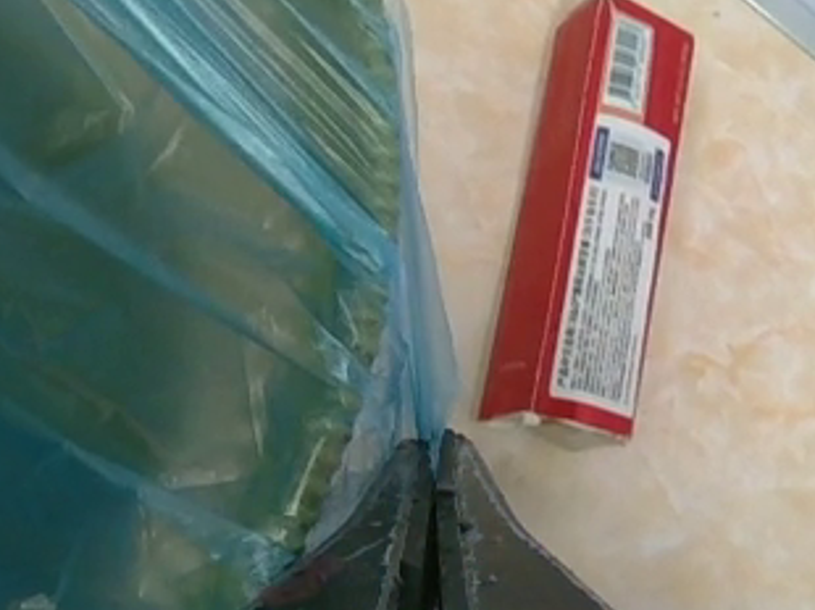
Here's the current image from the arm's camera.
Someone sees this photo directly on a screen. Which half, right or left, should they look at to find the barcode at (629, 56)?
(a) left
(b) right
b
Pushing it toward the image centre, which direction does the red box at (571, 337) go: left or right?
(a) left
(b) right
a
